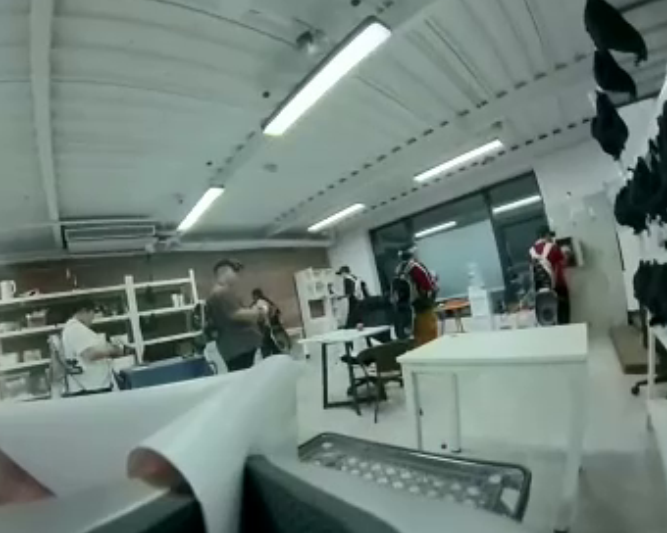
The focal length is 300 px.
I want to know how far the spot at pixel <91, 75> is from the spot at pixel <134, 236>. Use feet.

about 8.7 feet

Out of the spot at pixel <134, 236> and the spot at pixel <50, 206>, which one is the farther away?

the spot at pixel <134, 236>

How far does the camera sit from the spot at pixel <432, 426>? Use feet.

about 7.1 feet

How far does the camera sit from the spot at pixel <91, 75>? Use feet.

about 4.6 feet

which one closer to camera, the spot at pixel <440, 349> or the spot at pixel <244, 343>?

the spot at pixel <440, 349>

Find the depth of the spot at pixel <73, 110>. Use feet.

about 5.1 feet

